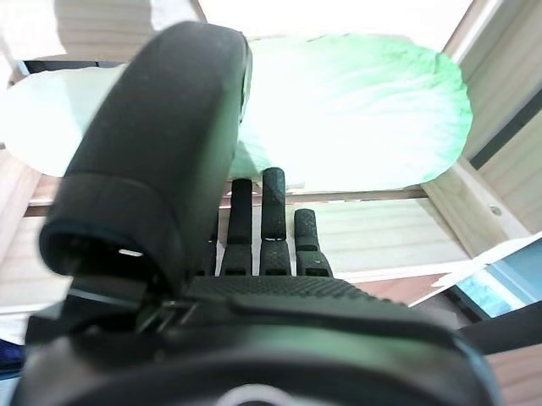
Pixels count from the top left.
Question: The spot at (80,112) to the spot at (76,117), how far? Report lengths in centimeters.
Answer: Looks like 0.4 centimeters.

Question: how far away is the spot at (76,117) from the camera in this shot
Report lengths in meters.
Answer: I'd estimate 0.123 meters.

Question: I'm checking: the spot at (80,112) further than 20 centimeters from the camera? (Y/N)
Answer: N.

